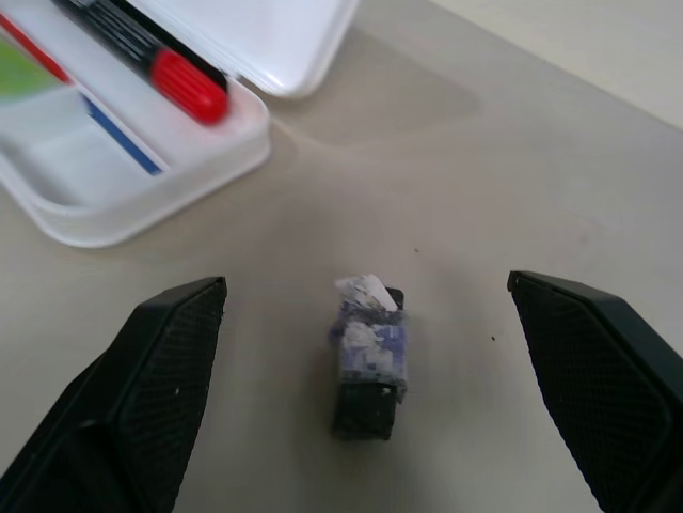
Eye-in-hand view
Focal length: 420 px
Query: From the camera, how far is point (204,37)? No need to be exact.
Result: The camera is separated from point (204,37) by 18 centimeters.
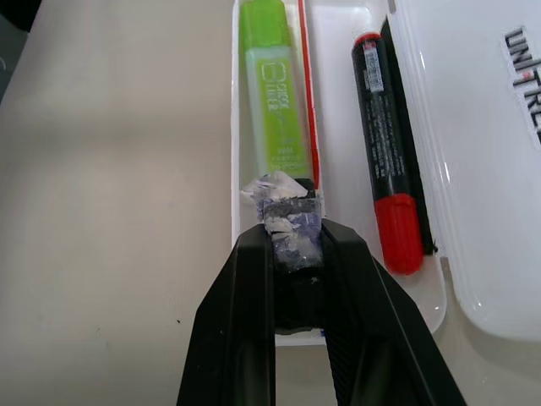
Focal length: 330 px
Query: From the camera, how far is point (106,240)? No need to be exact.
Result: The camera is separated from point (106,240) by 16 centimeters.
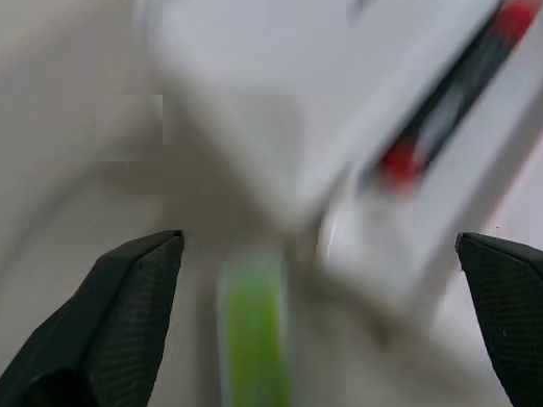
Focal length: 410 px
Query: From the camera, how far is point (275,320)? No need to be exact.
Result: The camera is separated from point (275,320) by 14 centimeters.
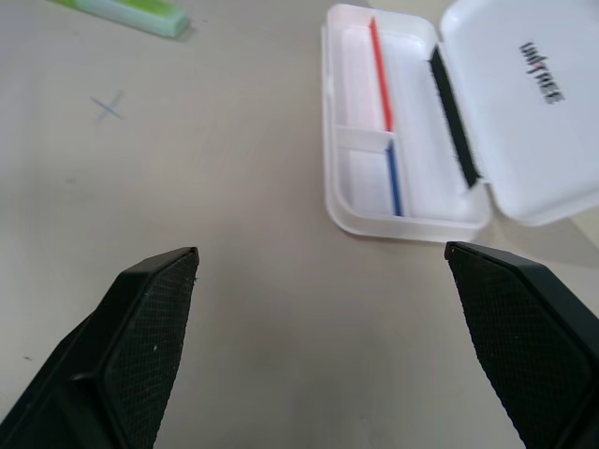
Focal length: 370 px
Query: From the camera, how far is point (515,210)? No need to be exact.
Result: The camera is separated from point (515,210) by 21 centimeters.
